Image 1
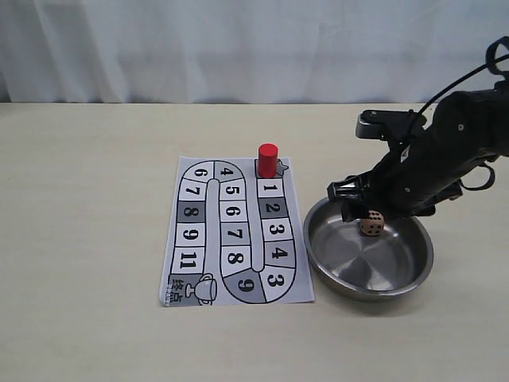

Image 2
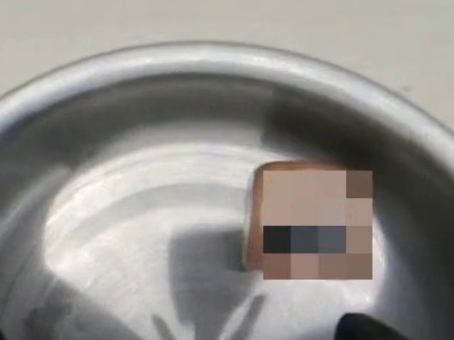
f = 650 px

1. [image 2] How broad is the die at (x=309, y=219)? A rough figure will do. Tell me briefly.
About 3 cm across.
